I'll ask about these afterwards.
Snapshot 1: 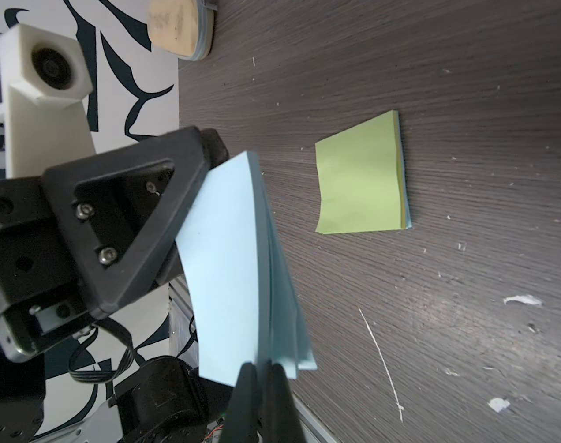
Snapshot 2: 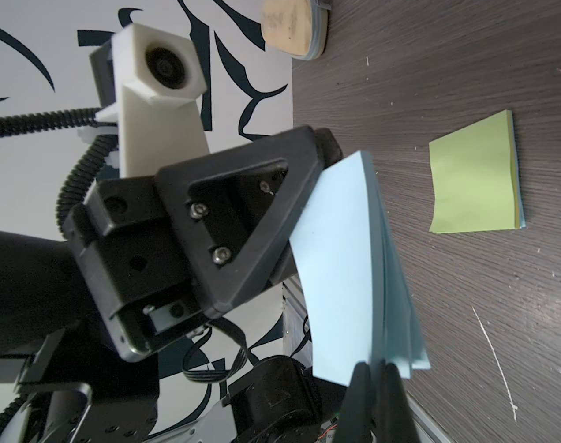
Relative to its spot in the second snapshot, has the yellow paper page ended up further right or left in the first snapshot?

left

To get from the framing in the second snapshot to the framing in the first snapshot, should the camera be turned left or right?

right

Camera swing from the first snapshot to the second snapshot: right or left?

left

